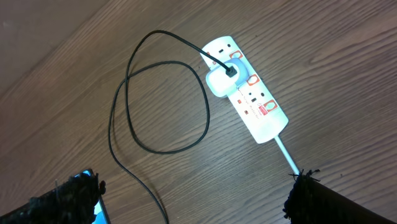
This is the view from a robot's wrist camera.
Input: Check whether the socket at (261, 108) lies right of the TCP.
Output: Yes.
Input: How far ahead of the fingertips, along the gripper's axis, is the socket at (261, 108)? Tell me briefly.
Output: Roughly 244 millimetres ahead of the tips.
